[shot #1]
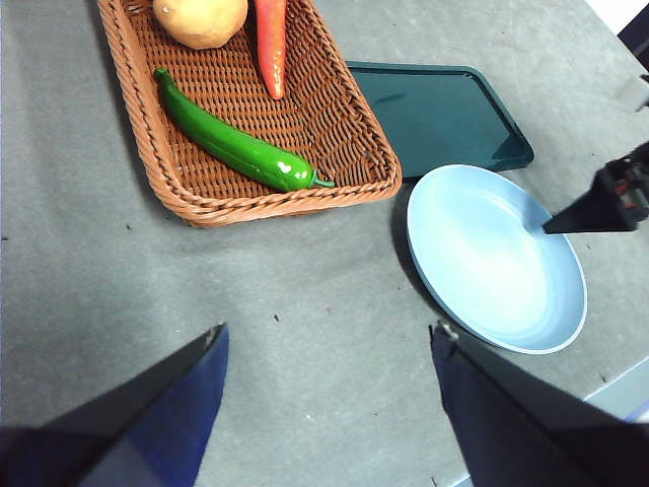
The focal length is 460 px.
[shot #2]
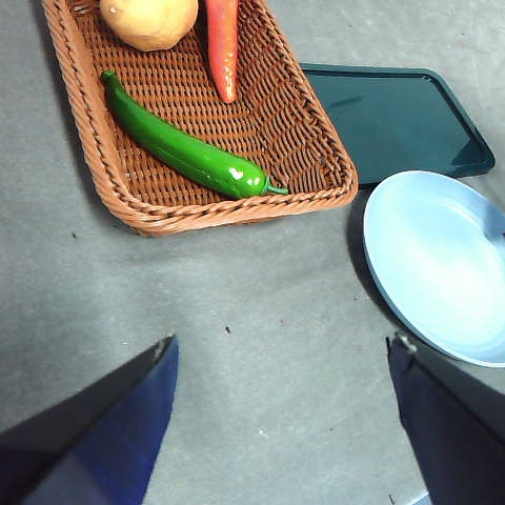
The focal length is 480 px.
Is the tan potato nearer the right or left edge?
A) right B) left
B) left
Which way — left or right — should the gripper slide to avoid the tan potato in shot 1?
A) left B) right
B) right
